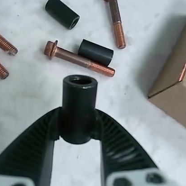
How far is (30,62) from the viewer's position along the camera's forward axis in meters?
0.19

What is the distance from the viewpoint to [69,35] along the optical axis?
0.707ft

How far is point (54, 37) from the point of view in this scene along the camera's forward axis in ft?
0.69

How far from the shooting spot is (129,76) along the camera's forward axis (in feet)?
0.70

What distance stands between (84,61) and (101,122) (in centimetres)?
9.4

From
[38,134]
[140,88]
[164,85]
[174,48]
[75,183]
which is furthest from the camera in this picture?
[174,48]

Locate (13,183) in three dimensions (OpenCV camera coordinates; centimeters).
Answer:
(-2.9, 3.3, 7.4)

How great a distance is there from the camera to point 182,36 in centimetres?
24.1

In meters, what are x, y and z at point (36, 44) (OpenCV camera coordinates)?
(-0.057, -0.048, 0.202)

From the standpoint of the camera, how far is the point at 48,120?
0.386 ft

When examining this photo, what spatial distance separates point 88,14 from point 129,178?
0.647ft

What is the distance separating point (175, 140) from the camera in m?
0.20

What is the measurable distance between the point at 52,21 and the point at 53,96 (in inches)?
3.34

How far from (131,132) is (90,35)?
0.366 feet

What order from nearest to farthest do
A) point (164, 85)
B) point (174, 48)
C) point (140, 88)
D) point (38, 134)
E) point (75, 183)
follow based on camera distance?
1. point (38, 134)
2. point (75, 183)
3. point (164, 85)
4. point (140, 88)
5. point (174, 48)

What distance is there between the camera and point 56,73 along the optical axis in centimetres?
19.6

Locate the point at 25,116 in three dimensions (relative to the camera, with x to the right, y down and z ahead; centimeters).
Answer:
(-5.8, 2.1, 17.4)

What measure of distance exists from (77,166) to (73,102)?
0.262 feet

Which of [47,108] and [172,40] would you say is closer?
[47,108]

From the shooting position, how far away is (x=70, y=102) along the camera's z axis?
11.4 centimetres

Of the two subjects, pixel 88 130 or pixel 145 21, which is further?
pixel 145 21

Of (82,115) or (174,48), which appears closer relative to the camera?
(82,115)
